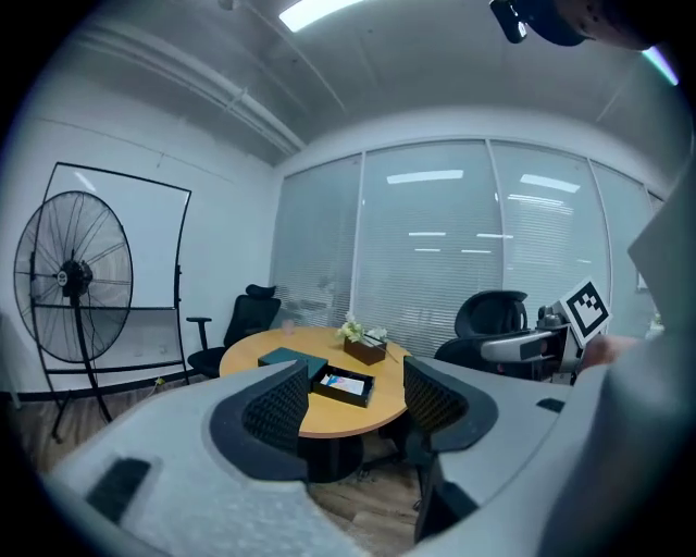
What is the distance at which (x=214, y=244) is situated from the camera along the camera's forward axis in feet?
4.38

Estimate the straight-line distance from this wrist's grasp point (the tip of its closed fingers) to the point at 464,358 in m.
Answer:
0.46

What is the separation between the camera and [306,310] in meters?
1.52

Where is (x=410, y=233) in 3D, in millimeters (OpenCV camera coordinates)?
(431, -335, 1140)

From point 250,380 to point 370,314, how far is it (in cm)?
121.4

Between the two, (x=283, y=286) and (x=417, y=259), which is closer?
(x=417, y=259)

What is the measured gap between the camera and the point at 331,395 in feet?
1.56

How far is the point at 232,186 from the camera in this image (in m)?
1.42

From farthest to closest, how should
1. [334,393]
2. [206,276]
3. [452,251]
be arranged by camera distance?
[206,276], [452,251], [334,393]

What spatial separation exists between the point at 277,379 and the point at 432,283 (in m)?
1.16

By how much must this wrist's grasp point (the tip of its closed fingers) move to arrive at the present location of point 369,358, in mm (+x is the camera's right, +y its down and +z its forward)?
(75, 321, 619)

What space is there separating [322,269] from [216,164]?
1.61 meters

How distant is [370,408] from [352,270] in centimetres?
99.1

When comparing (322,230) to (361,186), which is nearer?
(361,186)

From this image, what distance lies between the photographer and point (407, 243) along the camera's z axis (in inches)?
45.10

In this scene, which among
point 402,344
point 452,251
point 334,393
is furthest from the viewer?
point 402,344

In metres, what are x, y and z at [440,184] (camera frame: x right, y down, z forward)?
(0.674, -0.716, 1.051)

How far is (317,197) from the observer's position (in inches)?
60.85

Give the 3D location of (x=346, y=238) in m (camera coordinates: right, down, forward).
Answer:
(-0.044, -0.345, 1.377)

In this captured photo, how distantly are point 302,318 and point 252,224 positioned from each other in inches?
47.55

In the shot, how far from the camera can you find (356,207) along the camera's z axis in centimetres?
135.5

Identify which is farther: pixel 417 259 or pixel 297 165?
pixel 297 165

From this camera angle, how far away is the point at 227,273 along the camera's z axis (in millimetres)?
1453

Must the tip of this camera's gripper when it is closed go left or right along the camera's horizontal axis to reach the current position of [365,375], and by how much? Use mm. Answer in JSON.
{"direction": "right", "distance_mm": 47}

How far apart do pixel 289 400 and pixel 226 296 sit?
6.079ft

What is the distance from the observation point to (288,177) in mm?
1755

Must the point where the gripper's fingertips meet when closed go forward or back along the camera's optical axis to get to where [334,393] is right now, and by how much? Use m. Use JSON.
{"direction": "forward", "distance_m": 0.364}
